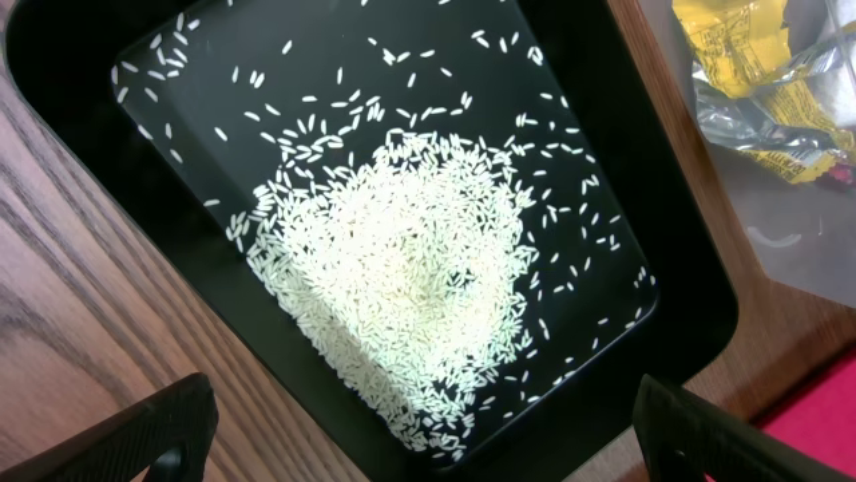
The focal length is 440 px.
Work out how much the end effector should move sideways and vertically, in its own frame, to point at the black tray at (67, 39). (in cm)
12.0 centimetres left, 7.0 centimetres up

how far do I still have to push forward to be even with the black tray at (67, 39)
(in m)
0.087 metres

